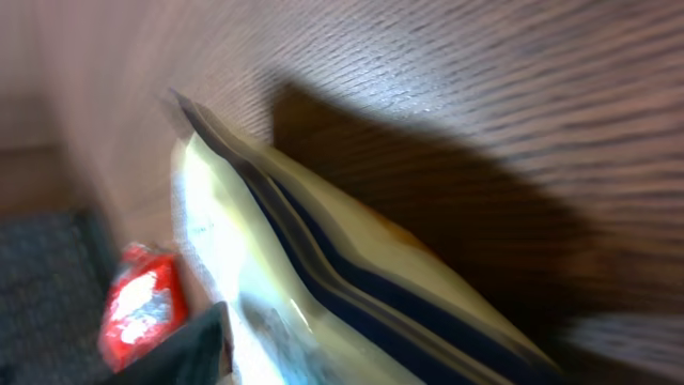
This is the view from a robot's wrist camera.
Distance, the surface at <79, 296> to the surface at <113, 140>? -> 377 millimetres.
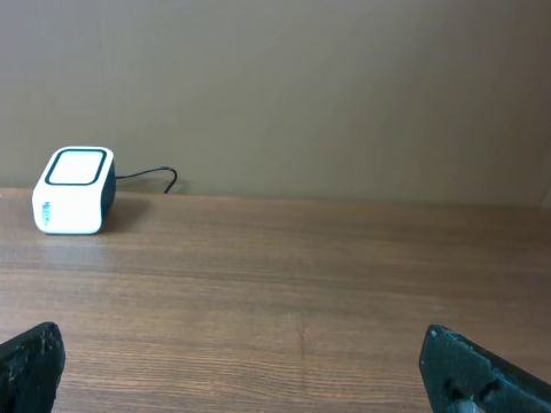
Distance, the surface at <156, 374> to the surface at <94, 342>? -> 70 millimetres.
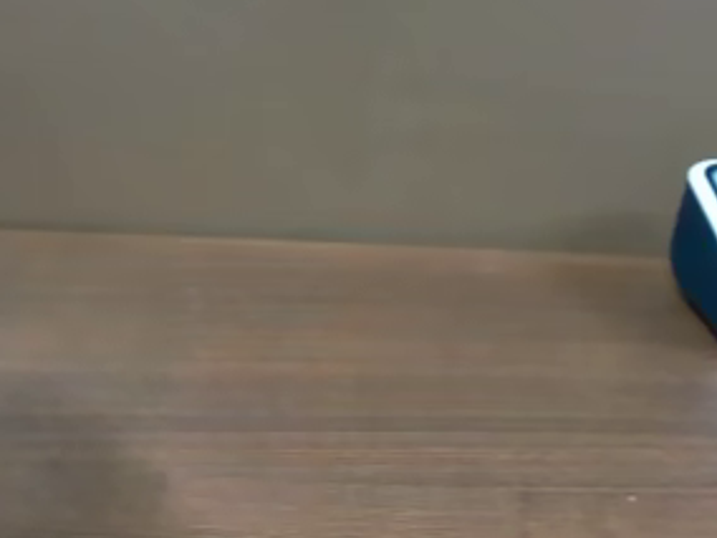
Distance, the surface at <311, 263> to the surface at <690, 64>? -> 298 millimetres.
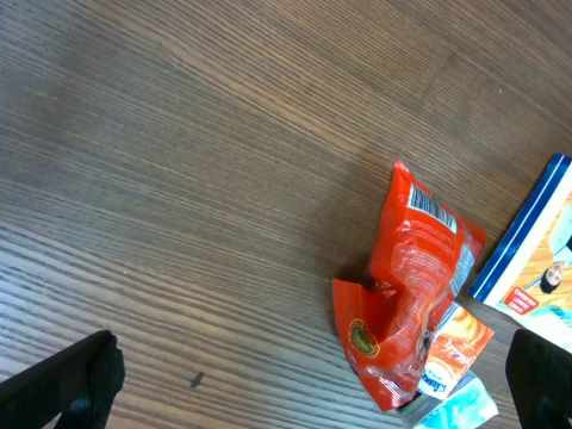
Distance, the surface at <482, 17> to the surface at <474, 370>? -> 290 millimetres.
